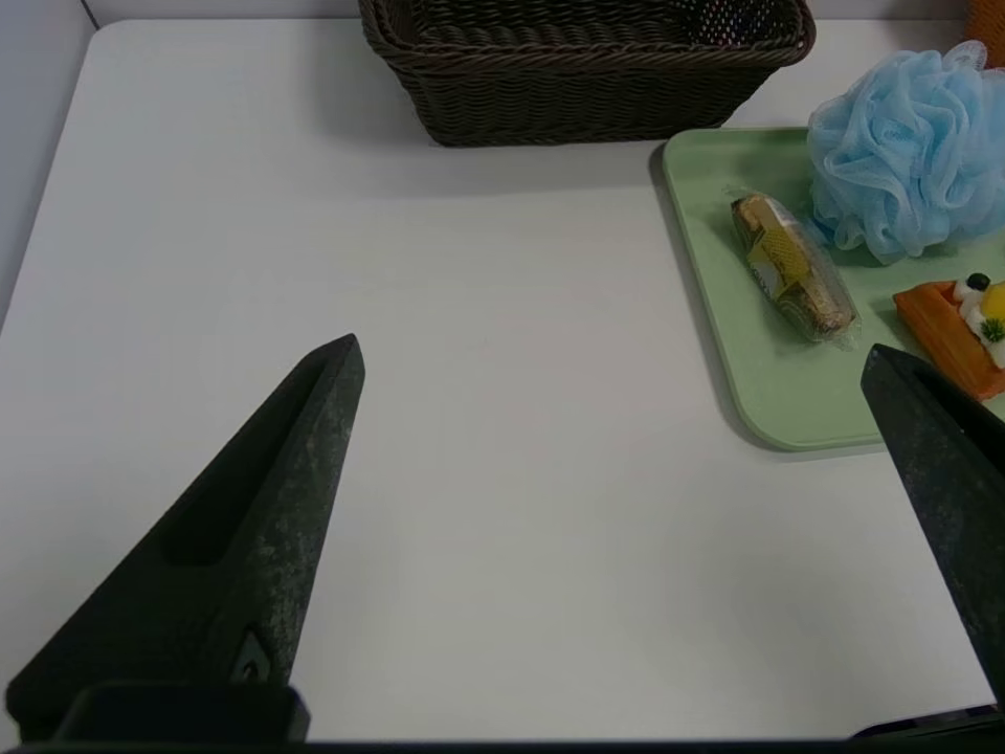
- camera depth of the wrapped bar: 0.428 meters.
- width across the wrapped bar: 0.043 meters.
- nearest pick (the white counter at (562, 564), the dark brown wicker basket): The white counter.
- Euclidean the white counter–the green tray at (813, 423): 0.176 meters.
